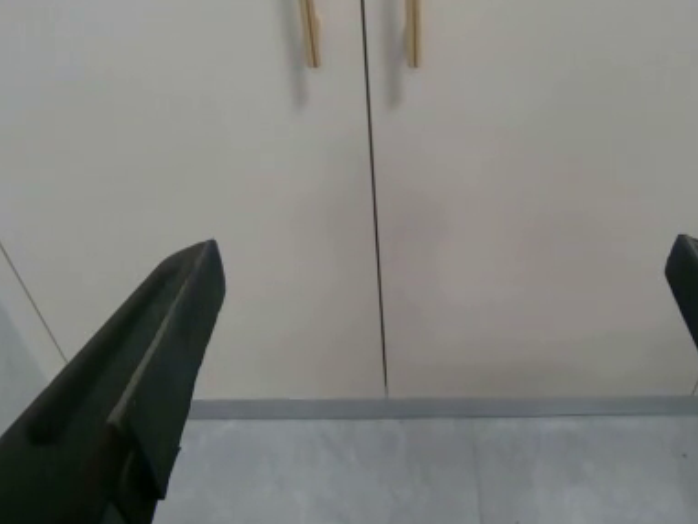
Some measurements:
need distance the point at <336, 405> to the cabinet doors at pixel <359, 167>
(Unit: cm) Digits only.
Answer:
42.2
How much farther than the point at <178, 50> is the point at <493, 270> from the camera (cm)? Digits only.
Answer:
12.3
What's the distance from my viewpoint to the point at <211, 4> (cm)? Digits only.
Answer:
48.7
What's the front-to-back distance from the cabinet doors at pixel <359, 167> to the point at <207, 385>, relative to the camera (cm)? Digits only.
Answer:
21.0
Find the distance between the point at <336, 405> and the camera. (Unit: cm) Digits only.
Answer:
86.7
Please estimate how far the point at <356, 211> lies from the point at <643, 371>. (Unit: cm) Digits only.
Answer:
42.8
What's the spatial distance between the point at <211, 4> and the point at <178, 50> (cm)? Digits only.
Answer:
4.9
